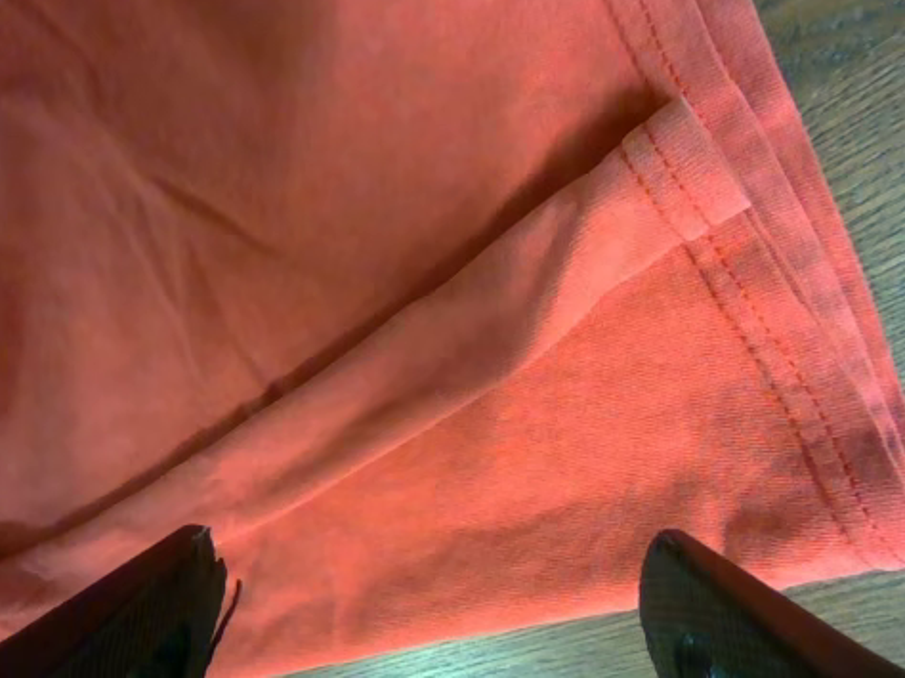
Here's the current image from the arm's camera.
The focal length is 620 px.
Relative to the gripper's current aim, how far over and up or down is the T-shirt at pixel (352, 275) in mm?
Answer:
left 22 / up 13
how far is the T-shirt at pixel (352, 275) in front of gripper along the direction its pointing
(in mm) Number only.
Answer:
94
